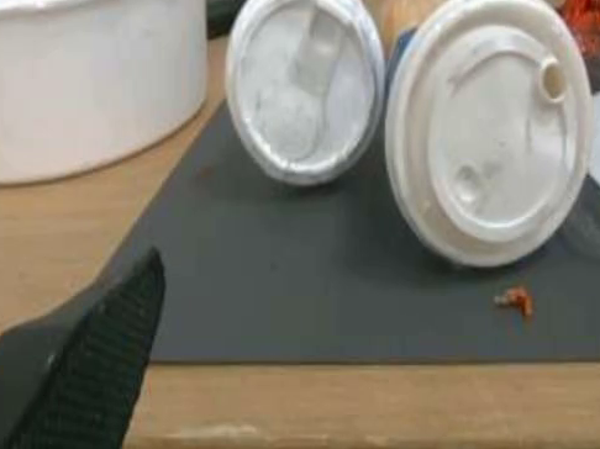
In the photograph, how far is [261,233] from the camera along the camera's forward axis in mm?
313

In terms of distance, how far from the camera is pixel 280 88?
31.7 cm

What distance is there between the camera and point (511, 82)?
8.96 inches

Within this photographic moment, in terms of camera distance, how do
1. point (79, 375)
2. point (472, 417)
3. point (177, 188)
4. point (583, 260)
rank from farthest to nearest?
point (177, 188) → point (583, 260) → point (472, 417) → point (79, 375)

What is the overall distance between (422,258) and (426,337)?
0.146ft

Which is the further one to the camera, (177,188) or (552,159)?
(177,188)

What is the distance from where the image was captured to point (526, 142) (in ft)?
0.764

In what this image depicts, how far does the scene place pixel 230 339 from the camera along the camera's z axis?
0.833ft

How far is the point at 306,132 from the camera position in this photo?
320mm

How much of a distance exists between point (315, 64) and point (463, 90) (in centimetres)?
10.3

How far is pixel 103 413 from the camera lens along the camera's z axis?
0.103m

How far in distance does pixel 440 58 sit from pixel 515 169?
4.6 cm

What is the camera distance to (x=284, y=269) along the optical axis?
0.286 m

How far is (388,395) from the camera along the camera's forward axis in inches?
8.47

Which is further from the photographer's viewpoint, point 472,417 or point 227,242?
point 227,242

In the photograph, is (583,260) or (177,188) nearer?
(583,260)

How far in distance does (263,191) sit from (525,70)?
166 millimetres

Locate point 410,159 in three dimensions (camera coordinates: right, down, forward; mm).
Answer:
(44, -19, 237)

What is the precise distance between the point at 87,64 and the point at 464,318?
260 millimetres

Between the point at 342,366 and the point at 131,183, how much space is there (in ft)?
0.699

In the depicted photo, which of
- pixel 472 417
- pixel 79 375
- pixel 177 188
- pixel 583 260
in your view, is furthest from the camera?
pixel 177 188

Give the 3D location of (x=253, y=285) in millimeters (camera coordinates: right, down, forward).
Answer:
(-21, 21, 280)

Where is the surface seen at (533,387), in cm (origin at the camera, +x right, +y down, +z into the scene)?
(8.1, 4.3, 20.4)
